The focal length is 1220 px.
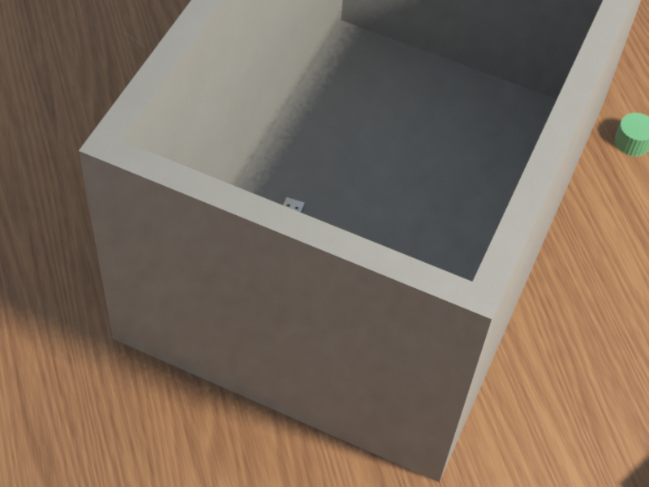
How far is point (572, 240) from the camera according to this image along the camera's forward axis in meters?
0.75

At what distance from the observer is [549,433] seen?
673 mm

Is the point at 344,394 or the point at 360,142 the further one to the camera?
the point at 360,142

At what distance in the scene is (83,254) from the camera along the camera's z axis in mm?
724

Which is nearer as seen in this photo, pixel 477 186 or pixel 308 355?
pixel 308 355

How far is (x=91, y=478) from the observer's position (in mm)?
645

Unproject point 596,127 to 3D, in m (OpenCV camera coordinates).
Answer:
(0.179, -0.076, 0.801)

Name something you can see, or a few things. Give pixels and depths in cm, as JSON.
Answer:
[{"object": "cap", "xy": [633, 135], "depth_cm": 77.8}]

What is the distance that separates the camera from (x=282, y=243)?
1.766ft

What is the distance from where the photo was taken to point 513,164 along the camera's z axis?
776 mm

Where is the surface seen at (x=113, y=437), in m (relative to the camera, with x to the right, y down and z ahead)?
(-0.114, 0.104, 0.659)

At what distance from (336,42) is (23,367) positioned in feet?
1.01

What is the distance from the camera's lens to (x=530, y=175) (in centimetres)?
55.8

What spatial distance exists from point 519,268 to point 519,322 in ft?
0.47

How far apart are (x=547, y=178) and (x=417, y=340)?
9.5 cm

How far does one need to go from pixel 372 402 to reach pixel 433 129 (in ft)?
0.77

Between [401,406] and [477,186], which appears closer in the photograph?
[401,406]

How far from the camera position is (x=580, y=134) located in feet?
2.13
